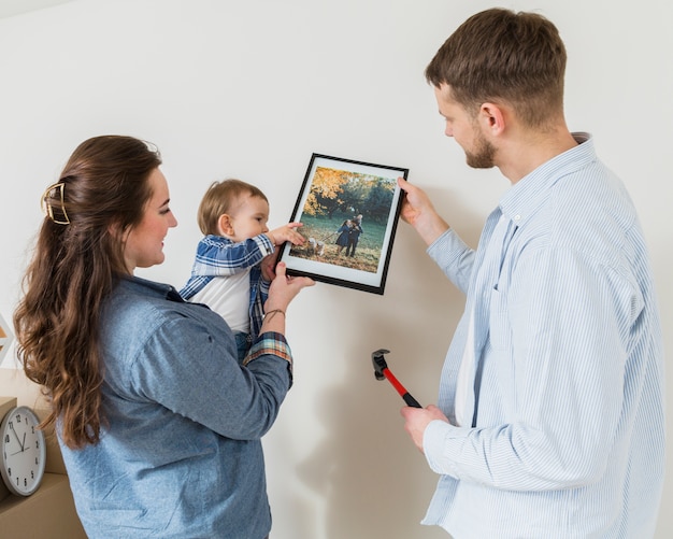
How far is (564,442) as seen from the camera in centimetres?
87

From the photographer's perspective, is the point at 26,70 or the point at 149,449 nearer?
the point at 149,449

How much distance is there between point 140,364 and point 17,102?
183 centimetres

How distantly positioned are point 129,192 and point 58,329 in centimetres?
29

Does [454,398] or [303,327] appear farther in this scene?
[303,327]

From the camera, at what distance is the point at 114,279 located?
1109 millimetres

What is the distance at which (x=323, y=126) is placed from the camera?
176cm

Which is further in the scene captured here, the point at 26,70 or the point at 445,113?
the point at 26,70

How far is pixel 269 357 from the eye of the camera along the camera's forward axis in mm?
1286

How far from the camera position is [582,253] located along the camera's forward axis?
0.88 metres

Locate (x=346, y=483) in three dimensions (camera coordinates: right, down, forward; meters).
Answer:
(0.03, 0.67, 1.79)

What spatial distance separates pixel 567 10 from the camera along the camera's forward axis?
1472 millimetres

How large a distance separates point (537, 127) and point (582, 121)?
19.5 inches

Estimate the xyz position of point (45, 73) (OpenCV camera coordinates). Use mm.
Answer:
(-1164, -783, 2275)

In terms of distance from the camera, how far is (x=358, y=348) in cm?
176

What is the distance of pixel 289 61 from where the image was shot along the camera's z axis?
71.1 inches

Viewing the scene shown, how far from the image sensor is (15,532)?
156 centimetres

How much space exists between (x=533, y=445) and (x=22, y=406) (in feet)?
4.87

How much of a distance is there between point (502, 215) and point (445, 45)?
354mm

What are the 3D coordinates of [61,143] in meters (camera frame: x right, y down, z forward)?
(-1.09, -0.50, 2.25)

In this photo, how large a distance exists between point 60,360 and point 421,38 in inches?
49.5

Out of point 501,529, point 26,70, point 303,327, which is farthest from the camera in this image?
point 26,70

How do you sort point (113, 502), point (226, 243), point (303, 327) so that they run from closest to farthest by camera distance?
1. point (113, 502)
2. point (226, 243)
3. point (303, 327)
